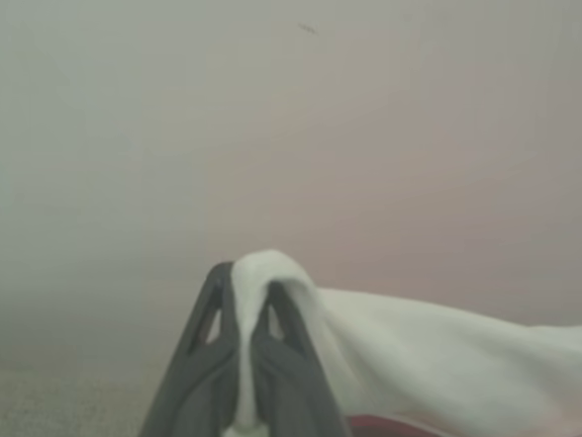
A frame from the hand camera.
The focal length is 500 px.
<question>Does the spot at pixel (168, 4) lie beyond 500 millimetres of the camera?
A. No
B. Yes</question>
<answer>A. No</answer>
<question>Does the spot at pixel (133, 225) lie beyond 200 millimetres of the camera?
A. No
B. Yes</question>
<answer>B. Yes</answer>
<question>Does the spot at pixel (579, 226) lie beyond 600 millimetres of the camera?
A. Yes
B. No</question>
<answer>B. No</answer>
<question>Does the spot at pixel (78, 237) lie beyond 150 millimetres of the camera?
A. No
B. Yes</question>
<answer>B. Yes</answer>
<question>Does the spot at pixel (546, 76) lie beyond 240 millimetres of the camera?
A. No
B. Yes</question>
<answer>B. Yes</answer>
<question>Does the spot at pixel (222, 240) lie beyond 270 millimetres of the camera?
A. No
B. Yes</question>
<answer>B. Yes</answer>
